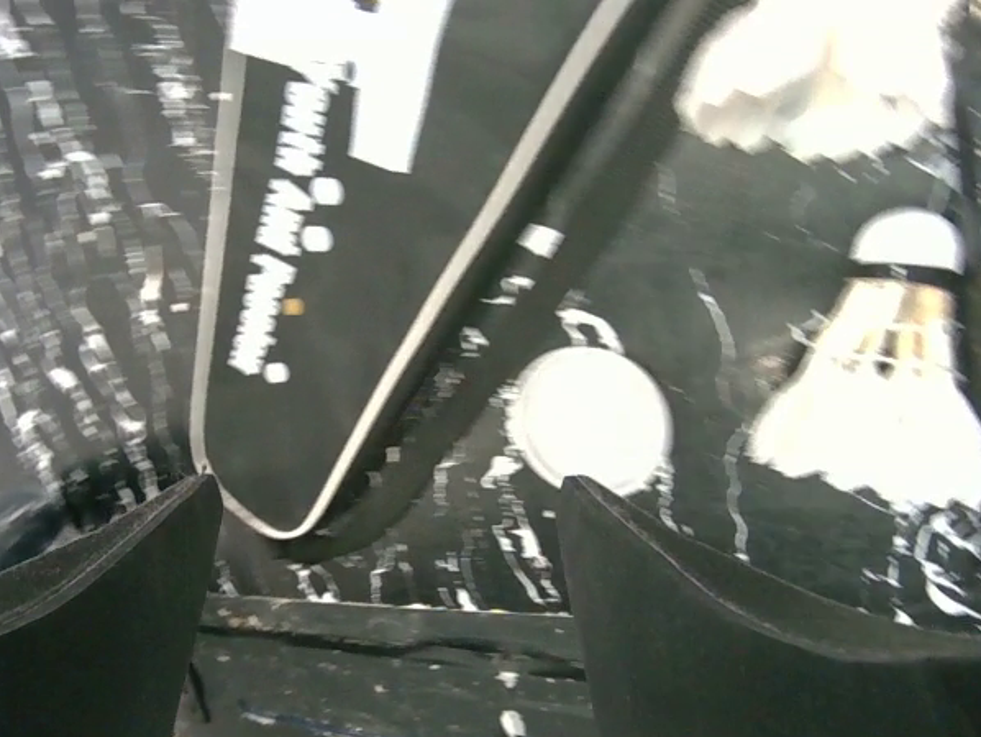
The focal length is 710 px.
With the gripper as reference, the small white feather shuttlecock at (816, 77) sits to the right.
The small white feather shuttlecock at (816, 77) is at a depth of eighteen centimetres.
